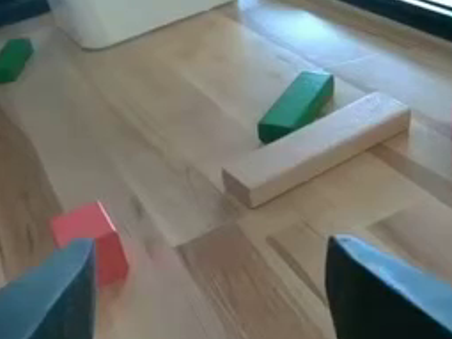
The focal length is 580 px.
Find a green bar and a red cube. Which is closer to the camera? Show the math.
Green bar: at (7, 64), depth: about 54.8 cm
Red cube: at (87, 222), depth: about 29.4 cm
Depths: 29.4 < 54.8
Closer: red cube
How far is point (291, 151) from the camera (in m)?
0.338
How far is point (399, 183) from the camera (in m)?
0.319
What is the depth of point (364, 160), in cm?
34.3
